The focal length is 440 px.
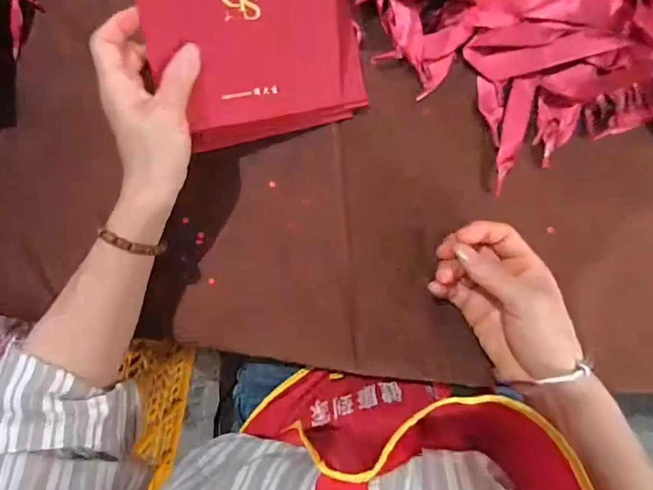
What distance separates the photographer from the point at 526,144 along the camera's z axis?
0.36m

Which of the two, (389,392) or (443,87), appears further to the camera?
(389,392)

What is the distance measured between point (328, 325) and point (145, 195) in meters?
0.18

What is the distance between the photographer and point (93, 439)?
279 millimetres

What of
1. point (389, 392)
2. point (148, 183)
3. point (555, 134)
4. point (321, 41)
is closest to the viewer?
point (148, 183)

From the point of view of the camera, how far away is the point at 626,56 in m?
0.34

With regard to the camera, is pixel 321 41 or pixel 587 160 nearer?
pixel 321 41

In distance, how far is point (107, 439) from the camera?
289 millimetres

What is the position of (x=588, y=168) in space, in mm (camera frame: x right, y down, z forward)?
(201, -62, 364)

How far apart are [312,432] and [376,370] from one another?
0.08 m

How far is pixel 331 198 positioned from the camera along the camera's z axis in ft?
1.20

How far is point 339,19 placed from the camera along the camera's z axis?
1.064 ft

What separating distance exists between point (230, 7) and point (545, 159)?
268 millimetres

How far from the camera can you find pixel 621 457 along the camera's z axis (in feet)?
1.00

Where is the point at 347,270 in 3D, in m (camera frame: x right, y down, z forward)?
(0.015, 0.020, 0.371)

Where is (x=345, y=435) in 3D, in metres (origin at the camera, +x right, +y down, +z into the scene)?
(0.013, 0.158, 0.387)

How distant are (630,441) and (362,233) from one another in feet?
0.70

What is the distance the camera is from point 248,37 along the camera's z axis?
0.989ft

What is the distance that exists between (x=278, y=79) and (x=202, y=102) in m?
0.06

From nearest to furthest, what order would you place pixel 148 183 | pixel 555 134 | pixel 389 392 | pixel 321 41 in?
pixel 148 183
pixel 321 41
pixel 555 134
pixel 389 392

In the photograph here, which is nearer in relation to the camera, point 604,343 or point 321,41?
point 321,41

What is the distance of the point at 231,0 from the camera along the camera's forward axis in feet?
0.93

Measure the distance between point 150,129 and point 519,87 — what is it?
0.29m
